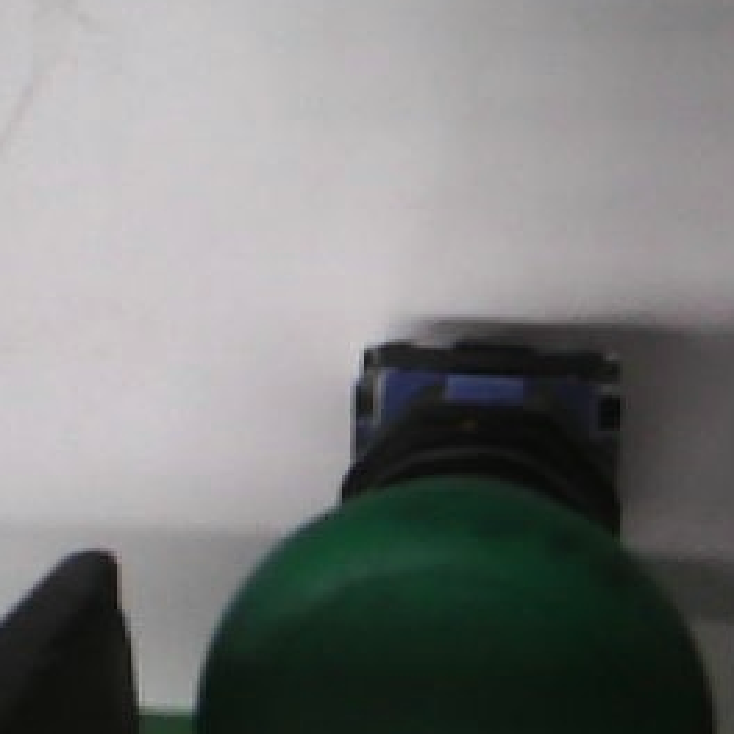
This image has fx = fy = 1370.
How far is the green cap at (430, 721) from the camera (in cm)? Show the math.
True size ≈ 3.9 cm
Endpoints: (196, 721), (713, 721)
Apparent size = 713 − 196 = 517 px
Depth = focal length × true size ÷ apparent size = 1370 × 3.9 ÷ 517 = 10.3 cm
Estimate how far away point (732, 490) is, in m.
0.17
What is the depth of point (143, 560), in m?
0.18
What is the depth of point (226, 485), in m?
0.18
